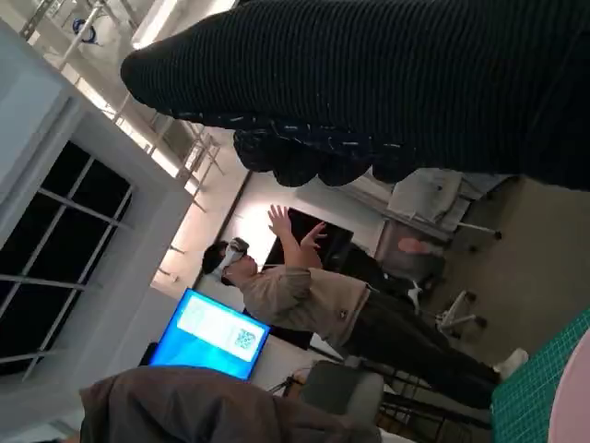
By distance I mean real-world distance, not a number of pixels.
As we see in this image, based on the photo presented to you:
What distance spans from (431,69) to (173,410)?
2.168 ft

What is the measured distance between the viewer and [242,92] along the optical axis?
0.290 feet

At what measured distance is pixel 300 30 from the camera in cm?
8.0

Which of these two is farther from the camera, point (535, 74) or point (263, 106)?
point (263, 106)

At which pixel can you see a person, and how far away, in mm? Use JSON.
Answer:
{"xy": [313, 305], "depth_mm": 1356}

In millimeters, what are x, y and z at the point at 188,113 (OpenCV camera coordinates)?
(-27, -28, 96)

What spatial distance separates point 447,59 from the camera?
2.65 inches

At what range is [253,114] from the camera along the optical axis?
8.9 centimetres

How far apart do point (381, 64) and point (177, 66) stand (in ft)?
0.17

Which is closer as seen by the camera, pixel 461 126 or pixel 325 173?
pixel 461 126

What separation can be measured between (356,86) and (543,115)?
1.33 inches

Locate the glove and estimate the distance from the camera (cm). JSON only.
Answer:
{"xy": [387, 83], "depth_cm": 7.3}

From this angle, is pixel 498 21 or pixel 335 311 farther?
pixel 335 311

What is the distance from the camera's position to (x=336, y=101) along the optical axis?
7.9 cm

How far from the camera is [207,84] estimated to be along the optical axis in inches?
3.59

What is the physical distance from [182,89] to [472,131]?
0.224ft

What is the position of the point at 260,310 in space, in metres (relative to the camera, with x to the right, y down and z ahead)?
(-0.124, 0.332, 1.365)

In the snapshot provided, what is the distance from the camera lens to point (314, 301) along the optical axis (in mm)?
1360

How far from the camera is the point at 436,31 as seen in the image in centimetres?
6.8
